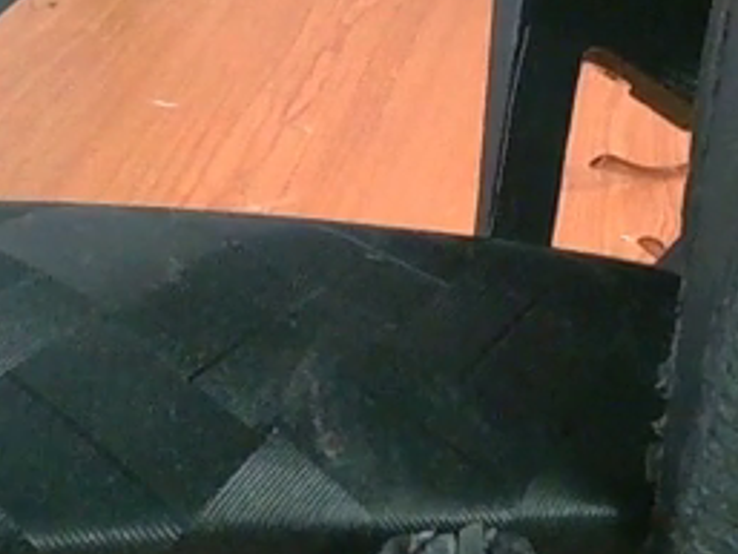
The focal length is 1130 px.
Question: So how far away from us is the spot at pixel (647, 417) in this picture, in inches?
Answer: 4.3

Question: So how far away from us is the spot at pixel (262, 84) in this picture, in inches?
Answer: 24.9

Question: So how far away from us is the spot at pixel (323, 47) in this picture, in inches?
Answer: 26.3

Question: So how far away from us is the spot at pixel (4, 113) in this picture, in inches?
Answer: 23.4

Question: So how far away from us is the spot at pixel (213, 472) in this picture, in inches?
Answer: 3.7

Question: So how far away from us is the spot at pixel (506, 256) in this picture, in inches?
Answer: 4.9

